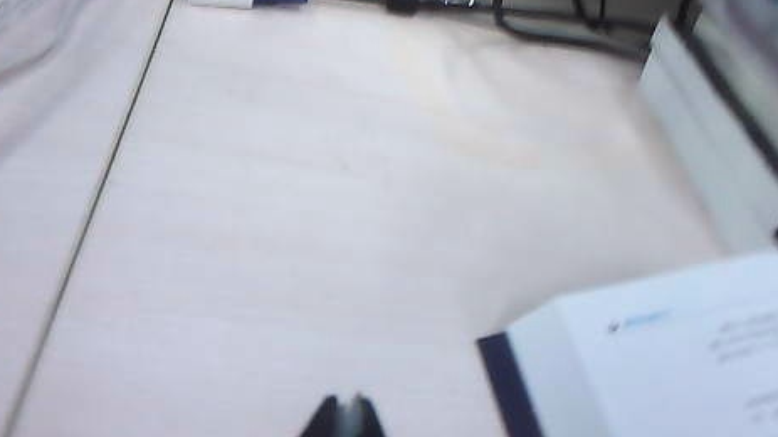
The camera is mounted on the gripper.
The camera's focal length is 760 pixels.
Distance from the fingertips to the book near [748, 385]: 0.226 metres.
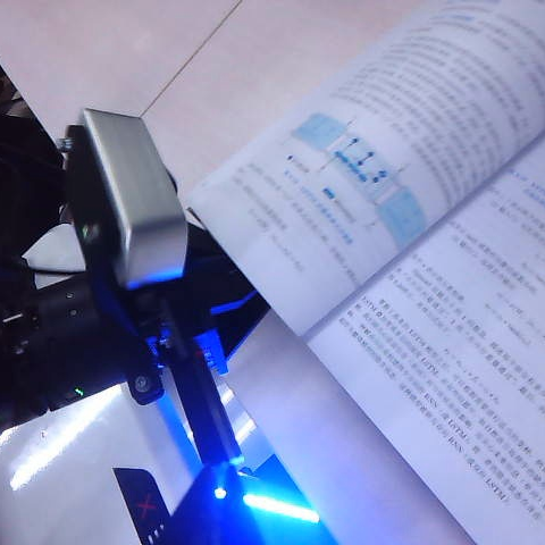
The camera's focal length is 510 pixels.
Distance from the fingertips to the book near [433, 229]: 0.231 metres.
